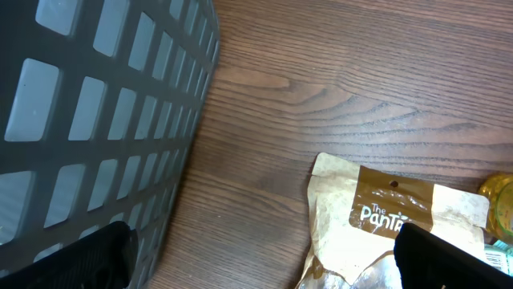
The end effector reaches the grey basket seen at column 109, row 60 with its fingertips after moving 0.06 meters left, 0.06 meters up and 0.05 meters forward.
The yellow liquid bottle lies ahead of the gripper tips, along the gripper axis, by 0.12 meters.
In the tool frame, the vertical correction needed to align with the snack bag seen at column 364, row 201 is 0.08 meters down.
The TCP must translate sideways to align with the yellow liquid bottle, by 0.21 meters right.
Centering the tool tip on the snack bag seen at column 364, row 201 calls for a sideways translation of 0.10 meters right.
